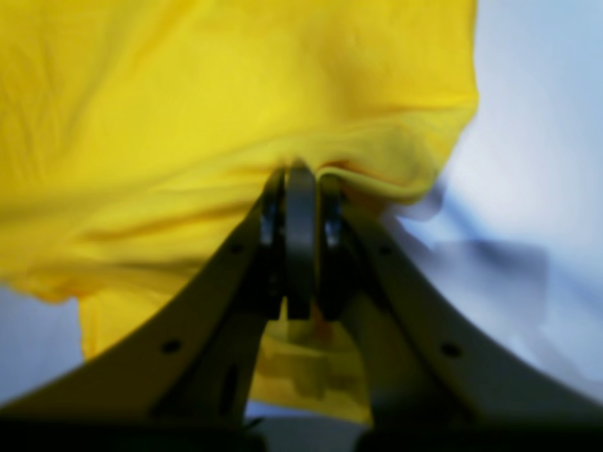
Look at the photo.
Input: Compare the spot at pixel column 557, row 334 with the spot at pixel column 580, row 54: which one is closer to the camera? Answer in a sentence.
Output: The spot at pixel column 580, row 54 is in front.
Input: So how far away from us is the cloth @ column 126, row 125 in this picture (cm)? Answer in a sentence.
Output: Its depth is about 16.2 centimetres.
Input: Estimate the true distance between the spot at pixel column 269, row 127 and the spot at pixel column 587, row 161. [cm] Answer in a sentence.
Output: I get 12.7 centimetres.
